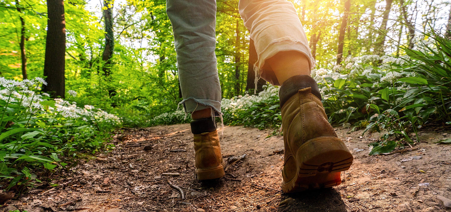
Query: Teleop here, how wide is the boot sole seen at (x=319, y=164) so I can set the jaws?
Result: 9.7 cm.
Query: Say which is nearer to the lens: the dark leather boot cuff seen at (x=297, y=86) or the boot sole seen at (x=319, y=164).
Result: The boot sole.
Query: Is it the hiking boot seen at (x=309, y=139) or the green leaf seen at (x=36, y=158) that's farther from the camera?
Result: The green leaf.
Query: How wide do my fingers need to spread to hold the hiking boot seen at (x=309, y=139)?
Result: 10.6 cm.
